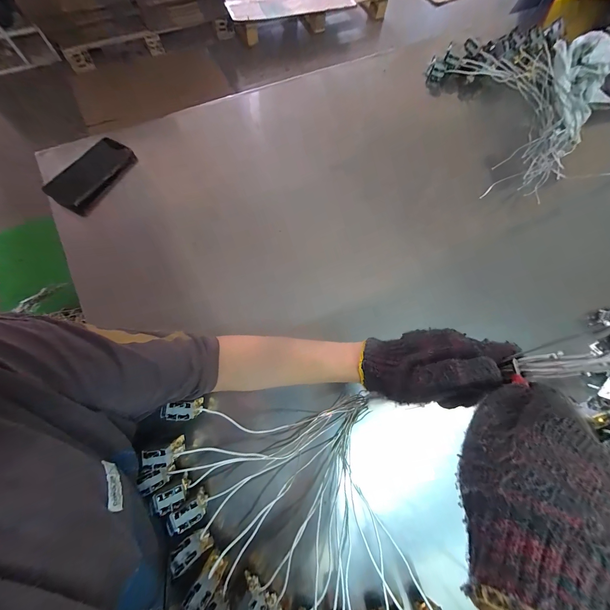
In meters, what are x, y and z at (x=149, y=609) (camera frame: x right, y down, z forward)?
(-0.151, 0.295, 0.251)

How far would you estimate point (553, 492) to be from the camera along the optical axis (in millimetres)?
132

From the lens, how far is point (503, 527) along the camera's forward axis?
13.2 cm

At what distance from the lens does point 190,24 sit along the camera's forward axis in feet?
5.883

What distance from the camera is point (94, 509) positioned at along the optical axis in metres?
0.209

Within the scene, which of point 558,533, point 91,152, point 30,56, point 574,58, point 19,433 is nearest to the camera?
point 558,533

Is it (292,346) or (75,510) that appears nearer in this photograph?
(75,510)

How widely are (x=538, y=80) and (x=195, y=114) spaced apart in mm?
869

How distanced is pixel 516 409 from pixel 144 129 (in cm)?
78.4

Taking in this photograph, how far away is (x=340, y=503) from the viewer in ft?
1.185

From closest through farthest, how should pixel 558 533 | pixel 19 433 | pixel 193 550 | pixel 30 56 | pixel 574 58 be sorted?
pixel 558 533
pixel 19 433
pixel 193 550
pixel 574 58
pixel 30 56

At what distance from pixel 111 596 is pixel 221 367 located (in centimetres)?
21.0

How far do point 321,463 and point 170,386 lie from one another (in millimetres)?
242

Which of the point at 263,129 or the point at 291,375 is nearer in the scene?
the point at 291,375

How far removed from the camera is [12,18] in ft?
4.369

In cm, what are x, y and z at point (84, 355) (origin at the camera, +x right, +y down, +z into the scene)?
(-20.2, 4.6, 23.6)

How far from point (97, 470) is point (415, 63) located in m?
1.053

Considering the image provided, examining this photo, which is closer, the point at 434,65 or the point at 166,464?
the point at 166,464

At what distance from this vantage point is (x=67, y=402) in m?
0.217

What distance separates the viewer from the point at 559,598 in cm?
11.1

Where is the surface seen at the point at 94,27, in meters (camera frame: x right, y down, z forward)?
(-1.205, -1.587, 1.482)

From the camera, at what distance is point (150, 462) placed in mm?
314

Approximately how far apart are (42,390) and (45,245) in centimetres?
173.7
